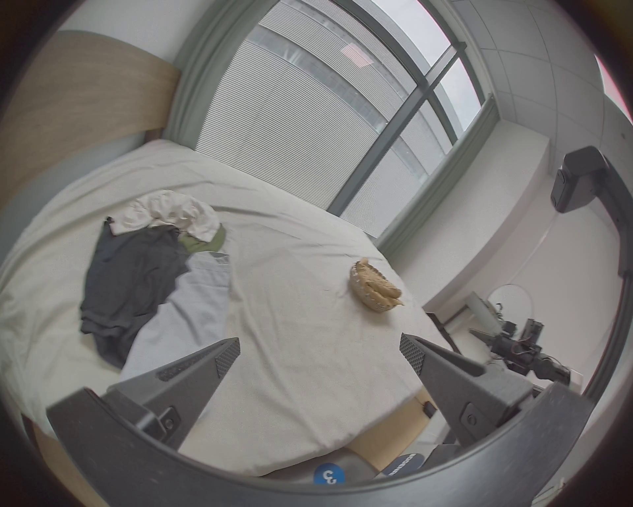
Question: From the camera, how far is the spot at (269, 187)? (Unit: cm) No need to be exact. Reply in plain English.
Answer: The distance from the camera to the spot at (269, 187) is 115 centimetres.

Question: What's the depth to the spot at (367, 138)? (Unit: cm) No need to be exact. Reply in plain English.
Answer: Relative to the camera, the spot at (367, 138) sits at a depth of 136 centimetres.

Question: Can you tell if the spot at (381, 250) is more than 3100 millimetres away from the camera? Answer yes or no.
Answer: No.

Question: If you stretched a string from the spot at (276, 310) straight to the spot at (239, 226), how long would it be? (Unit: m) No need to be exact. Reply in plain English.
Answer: In the real scene, the spot at (276, 310) and the spot at (239, 226) are separated by 0.36 metres, point to point.

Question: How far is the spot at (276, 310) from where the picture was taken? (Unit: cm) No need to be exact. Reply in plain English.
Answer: The depth of the spot at (276, 310) is 45 centimetres.

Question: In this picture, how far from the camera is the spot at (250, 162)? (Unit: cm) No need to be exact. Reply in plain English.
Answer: The depth of the spot at (250, 162) is 119 centimetres.

